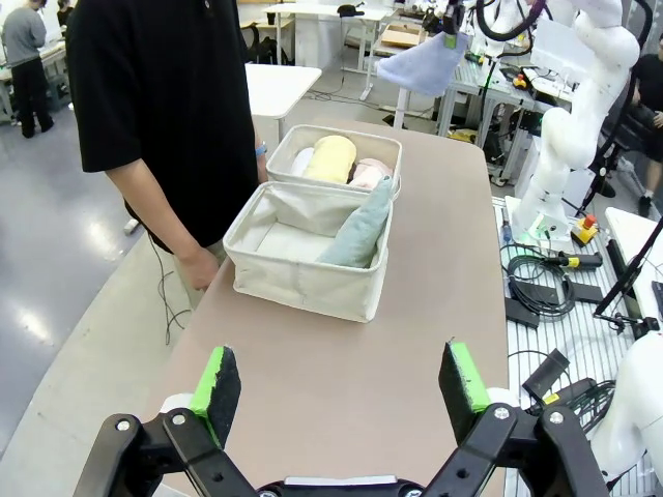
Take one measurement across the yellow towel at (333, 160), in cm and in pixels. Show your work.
True size ≈ 9.4 cm
Edges: (313, 153), (351, 167)
Apparent size = sqrt((351 - 313)^2 + (167 - 153)^2) = 40 px
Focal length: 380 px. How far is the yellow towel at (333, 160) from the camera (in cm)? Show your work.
Distance = focal length * true size / apparent size = 380 * 9.4 / 40 = 89.3 cm
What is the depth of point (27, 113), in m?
2.829
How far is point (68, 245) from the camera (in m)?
2.000
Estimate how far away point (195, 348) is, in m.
0.623
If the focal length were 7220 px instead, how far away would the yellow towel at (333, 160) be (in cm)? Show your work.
Distance = focal length * true size / apparent size = 7220 * 9.4 / 40 = 1696.7 cm
